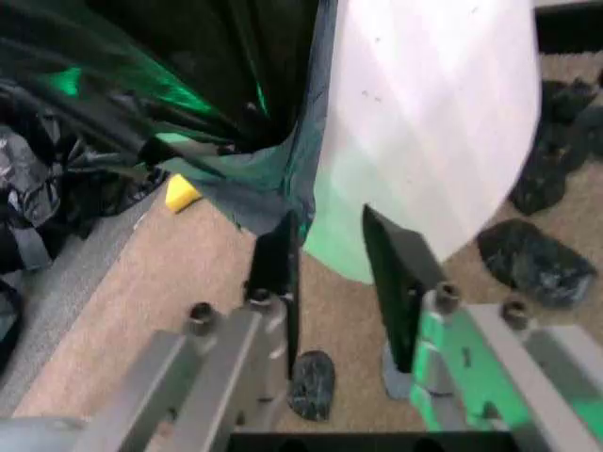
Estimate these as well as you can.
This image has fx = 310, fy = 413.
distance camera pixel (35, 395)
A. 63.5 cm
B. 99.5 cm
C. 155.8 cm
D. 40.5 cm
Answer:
A
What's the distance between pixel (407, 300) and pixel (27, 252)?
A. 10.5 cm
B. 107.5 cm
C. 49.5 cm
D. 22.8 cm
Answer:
B
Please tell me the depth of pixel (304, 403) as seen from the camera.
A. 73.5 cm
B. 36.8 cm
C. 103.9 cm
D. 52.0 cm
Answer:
B
